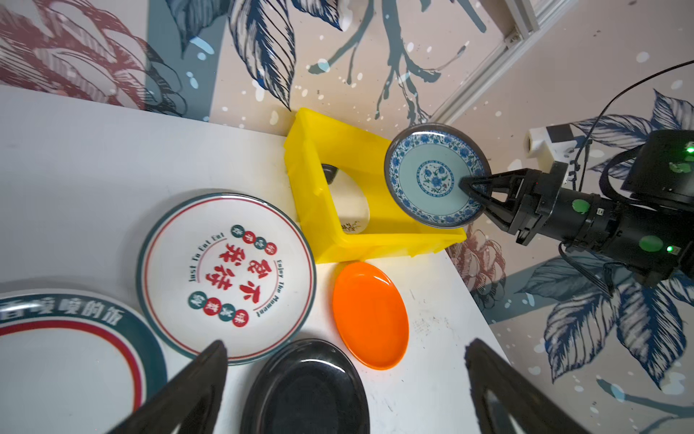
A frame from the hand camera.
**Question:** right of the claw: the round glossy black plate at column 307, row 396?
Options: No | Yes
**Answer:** No

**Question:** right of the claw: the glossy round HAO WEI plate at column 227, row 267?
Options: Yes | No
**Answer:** No

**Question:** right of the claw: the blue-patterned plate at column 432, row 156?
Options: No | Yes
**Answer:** Yes

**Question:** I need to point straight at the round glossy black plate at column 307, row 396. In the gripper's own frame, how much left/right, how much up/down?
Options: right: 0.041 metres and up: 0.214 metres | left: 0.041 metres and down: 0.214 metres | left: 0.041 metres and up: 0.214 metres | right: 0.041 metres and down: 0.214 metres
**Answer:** left: 0.041 metres and down: 0.214 metres

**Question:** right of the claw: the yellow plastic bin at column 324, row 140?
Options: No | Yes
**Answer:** No

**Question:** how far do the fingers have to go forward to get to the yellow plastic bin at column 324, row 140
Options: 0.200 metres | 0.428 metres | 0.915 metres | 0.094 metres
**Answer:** 0.428 metres

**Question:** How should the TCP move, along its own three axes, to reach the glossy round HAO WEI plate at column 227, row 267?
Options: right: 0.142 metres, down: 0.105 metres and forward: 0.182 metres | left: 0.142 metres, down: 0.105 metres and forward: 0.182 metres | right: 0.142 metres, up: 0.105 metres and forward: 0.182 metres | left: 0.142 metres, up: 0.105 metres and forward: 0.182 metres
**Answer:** left: 0.142 metres, down: 0.105 metres and forward: 0.182 metres

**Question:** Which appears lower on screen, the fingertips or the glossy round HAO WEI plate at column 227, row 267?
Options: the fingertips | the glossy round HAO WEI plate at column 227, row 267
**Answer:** the fingertips

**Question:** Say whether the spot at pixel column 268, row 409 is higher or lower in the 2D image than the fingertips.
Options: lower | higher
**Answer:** lower

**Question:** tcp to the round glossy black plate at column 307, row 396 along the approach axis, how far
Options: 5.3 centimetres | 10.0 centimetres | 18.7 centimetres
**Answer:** 10.0 centimetres

